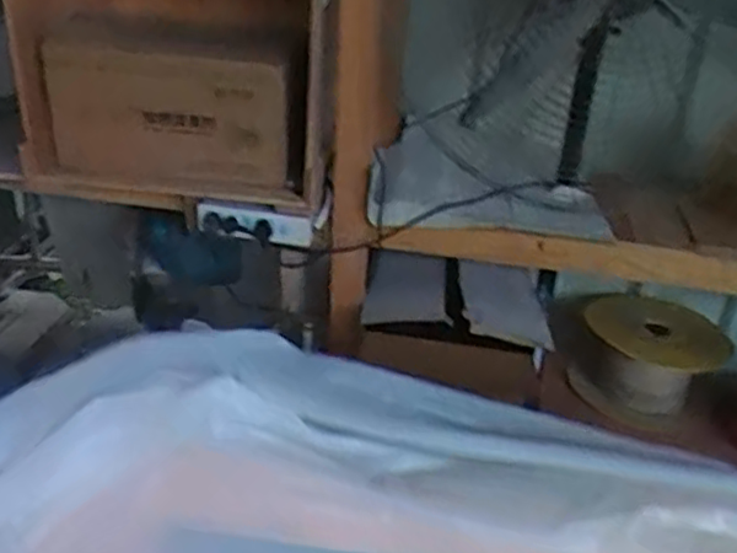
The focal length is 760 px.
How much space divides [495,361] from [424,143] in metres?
0.480

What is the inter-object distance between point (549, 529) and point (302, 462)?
20.3 centimetres

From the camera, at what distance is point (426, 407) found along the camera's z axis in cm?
67.8

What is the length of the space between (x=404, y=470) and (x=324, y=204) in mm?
799

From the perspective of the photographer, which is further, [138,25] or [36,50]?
[138,25]

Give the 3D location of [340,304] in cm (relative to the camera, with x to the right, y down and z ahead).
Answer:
(-5.3, 5.3, 147.4)

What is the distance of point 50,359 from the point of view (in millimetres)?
2094

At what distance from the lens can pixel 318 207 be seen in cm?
136.7

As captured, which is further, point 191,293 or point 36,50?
point 191,293

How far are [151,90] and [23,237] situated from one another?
1.100m

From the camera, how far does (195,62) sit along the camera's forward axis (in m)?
1.371

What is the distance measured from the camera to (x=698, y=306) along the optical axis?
1926 millimetres

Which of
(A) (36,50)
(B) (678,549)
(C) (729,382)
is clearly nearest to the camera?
(B) (678,549)

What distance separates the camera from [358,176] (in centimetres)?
136.4

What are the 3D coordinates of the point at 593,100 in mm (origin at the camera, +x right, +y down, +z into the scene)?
(410, -320, 1389)

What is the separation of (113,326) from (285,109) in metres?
1.097

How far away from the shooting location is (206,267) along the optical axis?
64.79 inches

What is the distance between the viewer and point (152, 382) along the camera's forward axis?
581 millimetres

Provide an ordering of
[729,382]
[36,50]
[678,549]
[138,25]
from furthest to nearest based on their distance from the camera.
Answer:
[138,25] → [729,382] → [36,50] → [678,549]

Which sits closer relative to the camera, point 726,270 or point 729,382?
point 726,270

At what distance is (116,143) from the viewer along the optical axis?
4.550ft

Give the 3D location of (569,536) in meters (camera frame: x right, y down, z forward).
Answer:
(0.156, 0.202, 0.594)

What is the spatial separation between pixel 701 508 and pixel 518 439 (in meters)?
0.151
